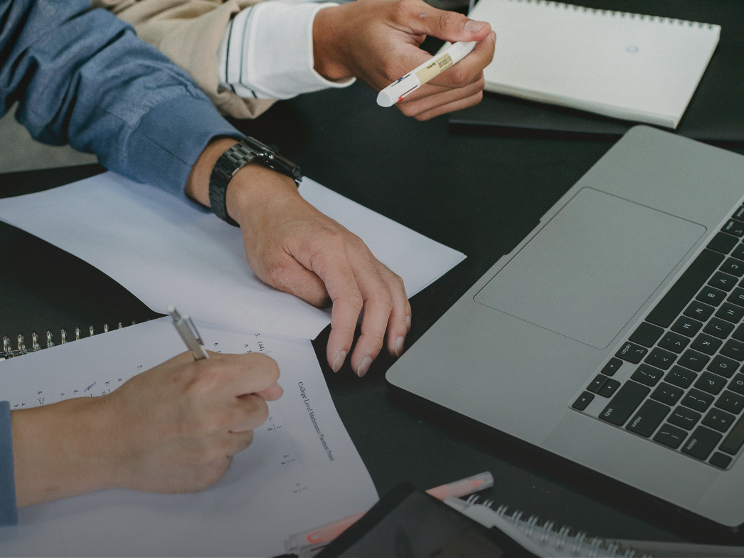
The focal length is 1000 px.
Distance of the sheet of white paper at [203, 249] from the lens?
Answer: It's about 27.9 in away.
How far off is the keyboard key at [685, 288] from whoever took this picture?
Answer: Approximately 24.8 in.
